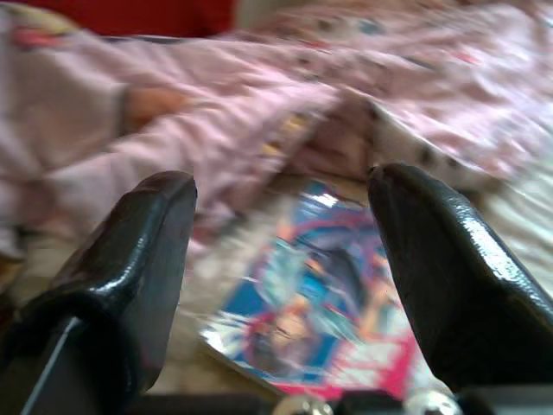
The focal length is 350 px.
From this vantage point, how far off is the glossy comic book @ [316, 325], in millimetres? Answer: Its depth is about 276 millimetres.
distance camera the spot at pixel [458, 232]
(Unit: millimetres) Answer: 63 millimetres or so.
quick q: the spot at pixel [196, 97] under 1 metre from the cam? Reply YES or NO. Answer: YES
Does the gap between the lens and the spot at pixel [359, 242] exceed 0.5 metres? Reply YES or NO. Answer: NO
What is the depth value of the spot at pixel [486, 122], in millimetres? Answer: It's 479 millimetres away.
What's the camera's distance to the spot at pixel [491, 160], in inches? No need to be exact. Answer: It's roughly 16 inches from the lens.
